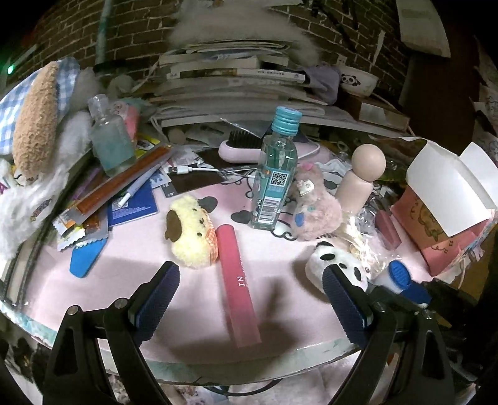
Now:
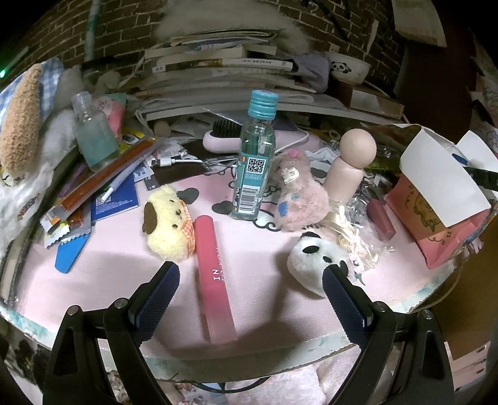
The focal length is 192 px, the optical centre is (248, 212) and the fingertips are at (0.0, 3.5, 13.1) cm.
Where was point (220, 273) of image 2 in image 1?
[244, 280]
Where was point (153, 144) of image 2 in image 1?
[169, 151]
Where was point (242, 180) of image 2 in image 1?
[265, 192]
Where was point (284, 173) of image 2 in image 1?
[300, 185]
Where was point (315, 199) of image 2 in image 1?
[330, 211]
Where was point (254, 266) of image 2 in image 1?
[274, 273]
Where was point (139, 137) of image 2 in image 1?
[155, 143]
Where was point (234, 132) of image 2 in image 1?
[249, 143]
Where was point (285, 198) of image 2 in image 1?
[301, 209]
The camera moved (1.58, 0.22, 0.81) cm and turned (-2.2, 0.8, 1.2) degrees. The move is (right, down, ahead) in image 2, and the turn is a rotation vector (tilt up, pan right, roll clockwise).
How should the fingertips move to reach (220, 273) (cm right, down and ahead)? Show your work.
In image 1: (244, 280)
Lens distortion: small
With the camera's turn undone = (244, 280) rotated by (2.2, -0.8, -1.2) degrees = (243, 272)
Parallax in x = 243 − 220 = 23 px
Pixels from centre = 243 − 248 = -5 px
Depth = (focal length × move right − pixels from centre × move ahead) ÷ parallax = (192 × 1.58 − (-5) × 0.81) ÷ 23 = (303.36 − (-4.05)) ÷ 23 = 307.41 ÷ 23 = 13.4 cm
Right of the camera ≈ -2.0 cm
Down from the camera ≈ 4.4 cm
From the fingertips = (right, down, depth) − fingertips = (-2.0, 4.4, 13.4) − (0.0, 3.5, 13.1) = (-2.0, 0.9, 0.3) cm
Between the fingers? maybe
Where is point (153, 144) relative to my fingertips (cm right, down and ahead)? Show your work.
In image 1: (169, 151)
Lens distortion: too large to triangulate
Estimated depth ≈ 23.7 cm
Right of the camera ≈ -13.5 cm
Down from the camera ≈ -9.7 cm
From the fingertips = (right, down, depth) − fingertips = (-13.5, -9.7, 23.7) − (0.0, 3.5, 13.1) = (-13.5, -13.2, 10.6) cm
Between the fingers? no
